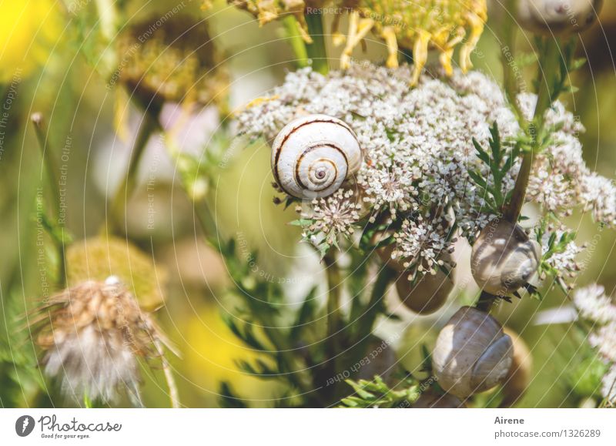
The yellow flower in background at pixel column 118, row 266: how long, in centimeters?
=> It measures roughly 2 cm.
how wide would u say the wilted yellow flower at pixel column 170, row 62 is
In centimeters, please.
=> Around 2 cm, I'd say.
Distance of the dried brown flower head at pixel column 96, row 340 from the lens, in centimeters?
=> Approximately 18 cm.
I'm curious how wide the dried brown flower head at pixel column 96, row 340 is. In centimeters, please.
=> 2 cm, roughly.
